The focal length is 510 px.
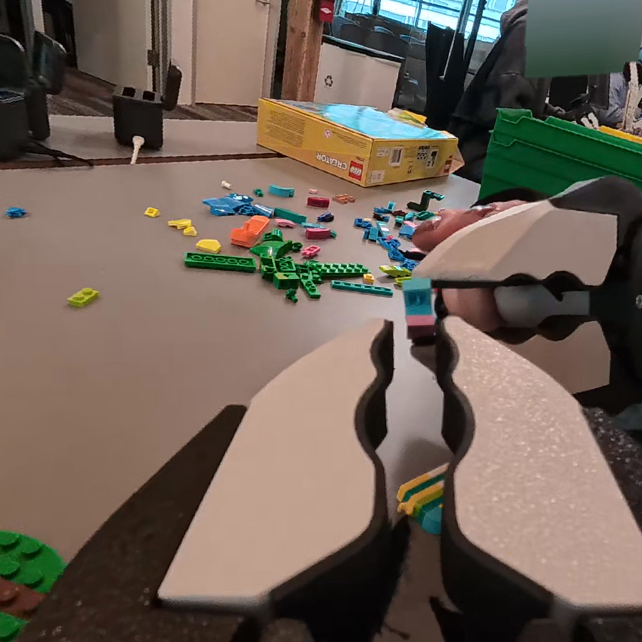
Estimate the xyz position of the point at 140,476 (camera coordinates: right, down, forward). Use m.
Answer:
(-0.067, 0.062, 0.210)

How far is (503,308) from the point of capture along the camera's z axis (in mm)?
218

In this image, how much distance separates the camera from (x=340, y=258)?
1.469 ft

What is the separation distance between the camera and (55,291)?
1.065ft

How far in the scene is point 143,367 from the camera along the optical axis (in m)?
0.273

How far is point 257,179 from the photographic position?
0.606 m

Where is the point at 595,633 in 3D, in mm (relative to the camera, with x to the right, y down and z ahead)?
(33, 37, 52)

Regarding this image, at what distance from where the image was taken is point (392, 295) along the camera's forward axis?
39.6cm

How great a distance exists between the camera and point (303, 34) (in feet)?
11.945

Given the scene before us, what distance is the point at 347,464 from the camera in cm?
8.1

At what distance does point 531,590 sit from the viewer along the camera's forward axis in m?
0.058
